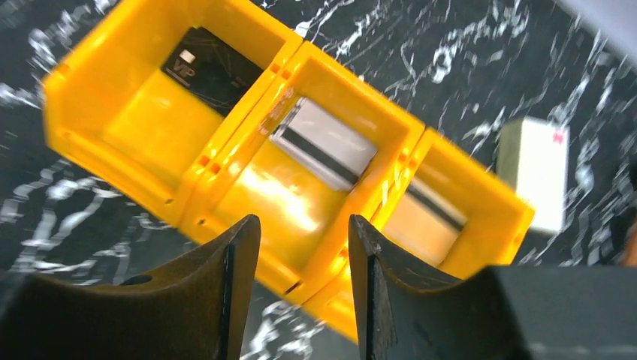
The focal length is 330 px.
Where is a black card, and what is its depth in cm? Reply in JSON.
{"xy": [209, 67], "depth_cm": 31.0}
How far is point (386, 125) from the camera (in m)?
0.28
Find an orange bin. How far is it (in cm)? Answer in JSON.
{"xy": [131, 127], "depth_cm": 29.5}
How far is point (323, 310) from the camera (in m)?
0.27
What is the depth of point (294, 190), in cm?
31.5
